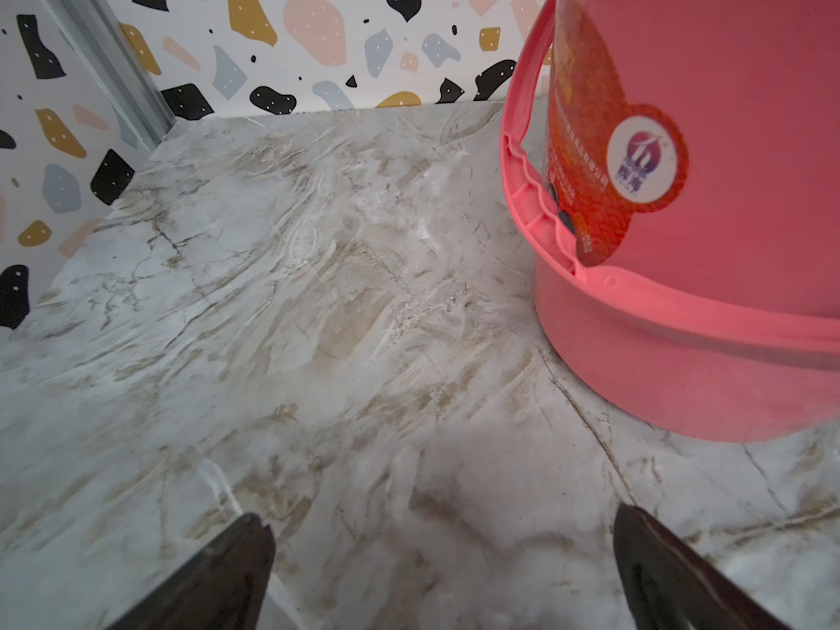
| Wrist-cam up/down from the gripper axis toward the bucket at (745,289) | up |
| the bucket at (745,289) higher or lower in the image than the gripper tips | higher |
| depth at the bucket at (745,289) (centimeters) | 8.7 |
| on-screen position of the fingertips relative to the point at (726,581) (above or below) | above |
